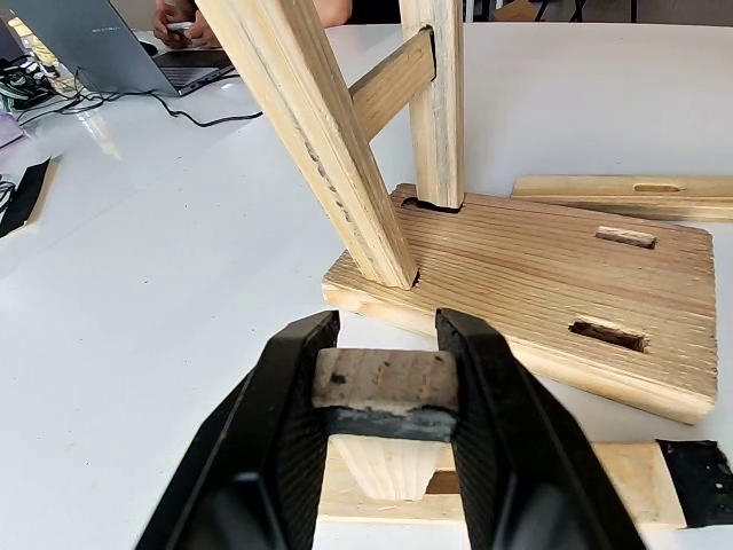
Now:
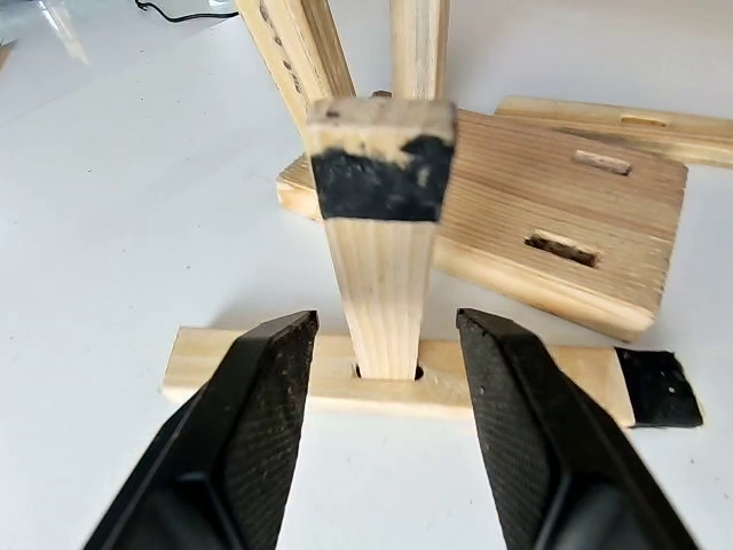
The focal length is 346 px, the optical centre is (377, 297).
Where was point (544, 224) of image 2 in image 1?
[584, 308]
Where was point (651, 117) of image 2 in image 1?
[665, 184]
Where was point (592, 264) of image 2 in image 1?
[640, 348]
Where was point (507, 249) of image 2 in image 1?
[554, 337]
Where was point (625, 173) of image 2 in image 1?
[651, 246]
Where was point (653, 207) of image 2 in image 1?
[687, 281]
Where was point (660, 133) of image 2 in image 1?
[675, 198]
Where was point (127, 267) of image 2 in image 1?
[192, 377]
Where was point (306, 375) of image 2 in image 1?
on the gripper
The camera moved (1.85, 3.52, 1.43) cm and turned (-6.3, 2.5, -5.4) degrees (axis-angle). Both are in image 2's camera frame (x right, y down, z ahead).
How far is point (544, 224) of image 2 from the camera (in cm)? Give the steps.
Same point in image 1: (584, 308)
Lens distortion: small
Corrected for the turn = (584, 308) rotated by (6.3, -2.5, 5.4) degrees = (564, 288)
Parallax in y = 288 - 224 = 64 px
Pixels from centre = 288 - 297 = -9 px
Depth = (focal length × move down - pixels from centre × move ahead) / parallax = (346 × 3.52 - (-9) × 1.43) / 64 = (1217.92 - (-12.87)) / 64 = 1230.79 / 64 = 19.2 cm
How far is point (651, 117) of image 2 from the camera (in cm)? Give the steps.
Same point in image 1: (665, 184)
Lens distortion: small
Corrected for the turn = (665, 184) rotated by (6.3, -2.5, 5.4) degrees = (662, 173)
Parallax in y = 173 - 117 = 56 px
Pixels from centre = 173 - 297 = -124 px
Depth = (focal length × move down - pixels from centre × move ahead) / parallax = (346 × 3.52 - (-124) × 1.43) / 56 = (1217.92 - (-177.32)) / 56 = 1395.24 / 56 = 24.9 cm
